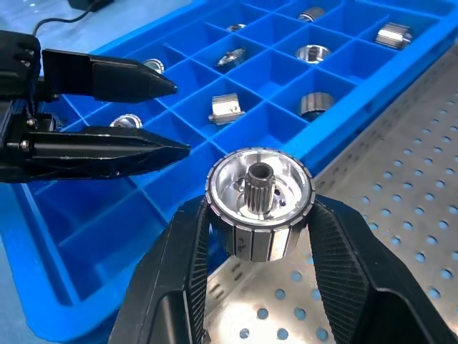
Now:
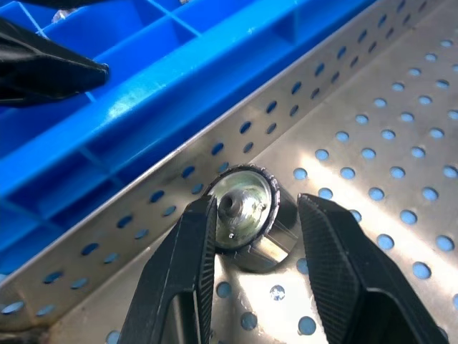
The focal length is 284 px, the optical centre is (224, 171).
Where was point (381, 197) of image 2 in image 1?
hidden
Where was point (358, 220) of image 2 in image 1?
hidden
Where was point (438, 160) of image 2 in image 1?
[410, 249]
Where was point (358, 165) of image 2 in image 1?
hidden
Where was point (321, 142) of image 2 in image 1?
hidden
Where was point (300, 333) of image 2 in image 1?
out of view
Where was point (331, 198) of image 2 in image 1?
hidden
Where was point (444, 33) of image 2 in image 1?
[405, 143]
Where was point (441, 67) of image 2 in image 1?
[406, 171]
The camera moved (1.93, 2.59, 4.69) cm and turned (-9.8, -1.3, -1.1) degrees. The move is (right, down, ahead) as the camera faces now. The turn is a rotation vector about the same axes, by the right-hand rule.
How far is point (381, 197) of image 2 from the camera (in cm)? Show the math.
Same point in image 1: hidden, so can't triangulate
Depth by eye ≈ 12.6 cm
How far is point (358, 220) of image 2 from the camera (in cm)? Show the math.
Same point in image 1: hidden, so can't triangulate
Depth by eye ≈ 12.3 cm
